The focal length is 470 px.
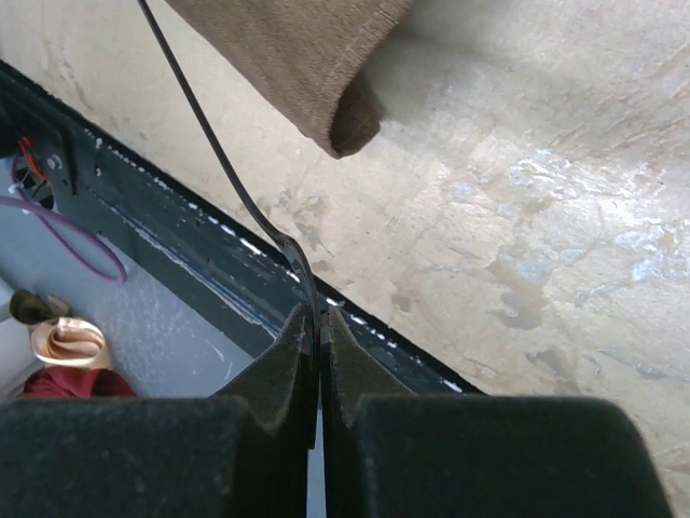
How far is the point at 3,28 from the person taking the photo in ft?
1.228

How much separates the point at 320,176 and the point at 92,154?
24.1 cm

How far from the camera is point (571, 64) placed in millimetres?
168

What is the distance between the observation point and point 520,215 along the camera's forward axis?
20.5cm

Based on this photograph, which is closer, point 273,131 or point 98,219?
point 273,131

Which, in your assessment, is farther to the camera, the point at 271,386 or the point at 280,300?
the point at 280,300

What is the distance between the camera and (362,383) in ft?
0.277

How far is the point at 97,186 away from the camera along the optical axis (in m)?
0.403

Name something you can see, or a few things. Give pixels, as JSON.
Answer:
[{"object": "napkin", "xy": [298, 55]}]

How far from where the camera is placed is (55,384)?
63.2 centimetres

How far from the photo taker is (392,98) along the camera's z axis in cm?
21.2

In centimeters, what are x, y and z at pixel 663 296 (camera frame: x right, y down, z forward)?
(12.5, 1.5, 18.8)

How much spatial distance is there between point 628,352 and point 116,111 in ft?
1.162

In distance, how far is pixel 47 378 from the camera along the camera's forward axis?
64.7cm

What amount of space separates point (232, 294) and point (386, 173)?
18.1 cm

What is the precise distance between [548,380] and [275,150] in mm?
190

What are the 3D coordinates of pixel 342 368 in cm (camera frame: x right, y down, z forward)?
(-0.1, 2.1, 9.2)

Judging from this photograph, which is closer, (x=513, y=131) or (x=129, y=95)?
(x=513, y=131)
